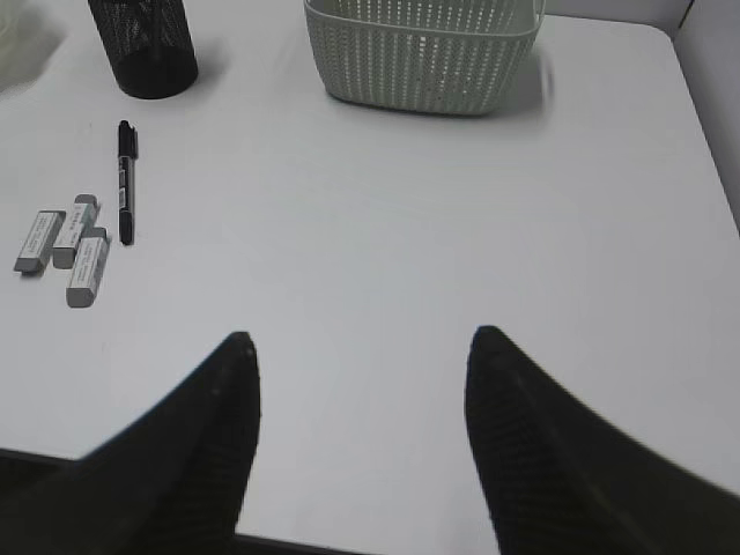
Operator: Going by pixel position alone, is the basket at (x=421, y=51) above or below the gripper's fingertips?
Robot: The basket at (x=421, y=51) appears above the gripper's fingertips in the frame.
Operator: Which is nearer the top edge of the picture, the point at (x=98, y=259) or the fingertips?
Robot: The point at (x=98, y=259) is nearer the top of the picture than the fingertips.
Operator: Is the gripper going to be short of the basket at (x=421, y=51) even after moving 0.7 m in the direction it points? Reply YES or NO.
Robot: NO
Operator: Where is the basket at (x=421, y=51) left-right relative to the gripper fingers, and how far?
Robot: The side offset from the fingertips to the basket at (x=421, y=51) works out to 0.054 m to the right.
